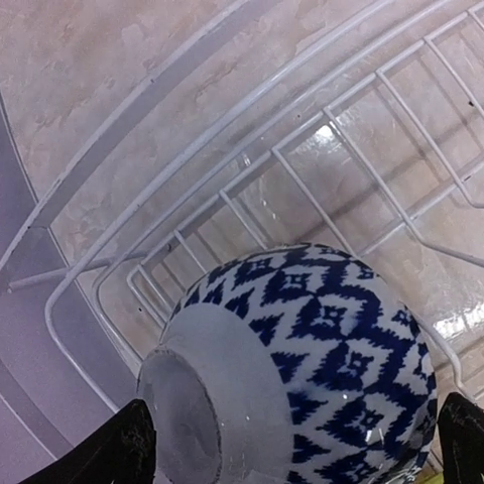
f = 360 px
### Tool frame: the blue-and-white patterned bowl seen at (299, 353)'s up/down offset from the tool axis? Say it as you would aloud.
Two centimetres up

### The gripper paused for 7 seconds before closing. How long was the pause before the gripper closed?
7 seconds

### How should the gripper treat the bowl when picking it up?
Gently, with a light but secure grip.

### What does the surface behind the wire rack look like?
It is glossy and beige with a mottled, marble-like look.

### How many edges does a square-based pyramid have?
Eight edges

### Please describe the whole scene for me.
A blue-and-white bowl is tipped over on its side in a white wire rack, with its base showing. Behind the rack are glossy, beige marbled surfaces, and a greyish-purple area is on the left. Dark gripper tips show at the lower edges of the picture.

